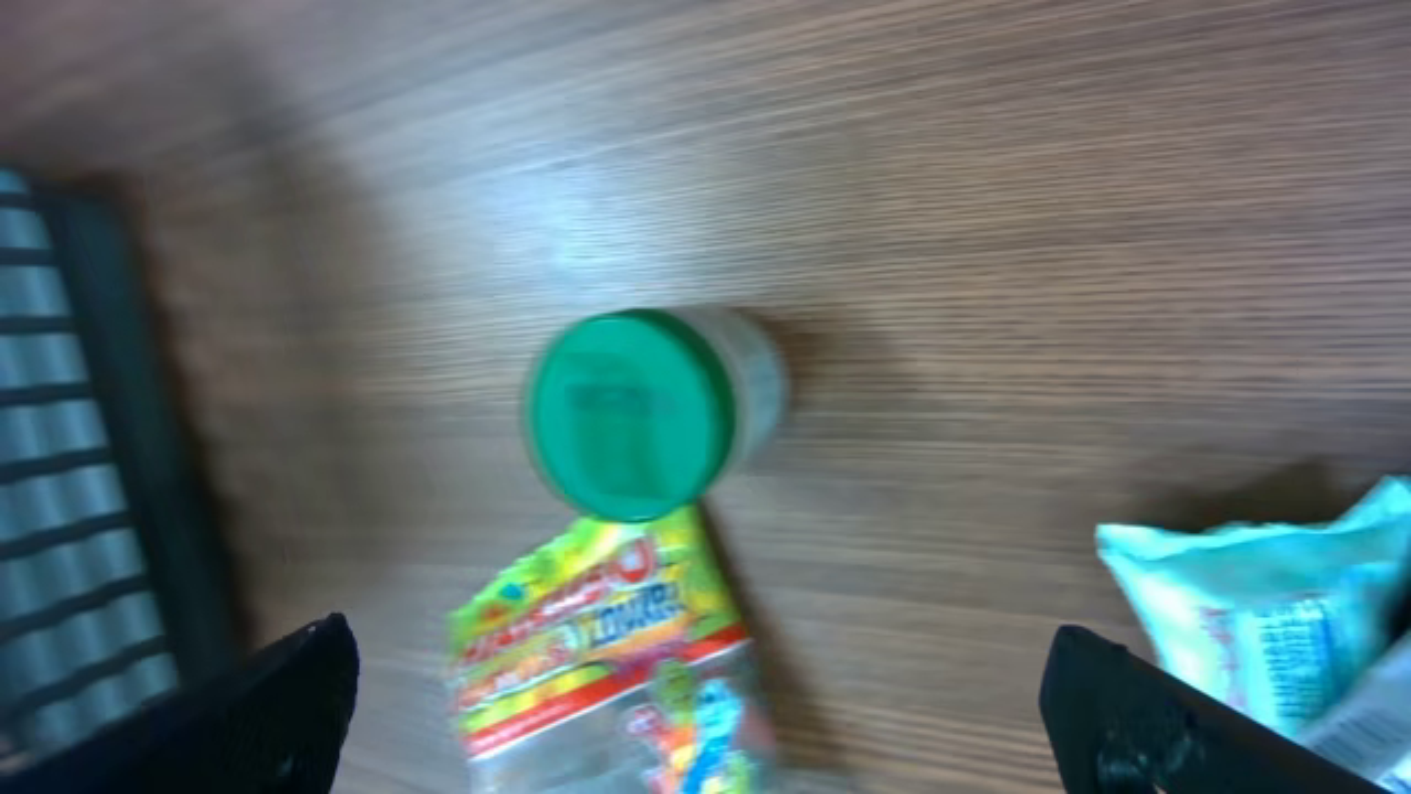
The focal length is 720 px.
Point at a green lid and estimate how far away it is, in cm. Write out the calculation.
Position in the image: (629, 404)
Opposite edges: (584, 322), (675, 506)
Size in pixels = √((675 − 584)² + (506 − 322)²) = 205 px
True size ≈ 6.3 cm
Distance from the camera = focal length × true size / size in pixels = 720 × 6.3 / 205 = 22.1 cm
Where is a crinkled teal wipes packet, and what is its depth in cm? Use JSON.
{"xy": [1262, 598], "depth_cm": 20.7}
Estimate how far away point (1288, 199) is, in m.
0.221
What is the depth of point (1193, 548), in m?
0.222
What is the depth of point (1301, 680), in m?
0.204
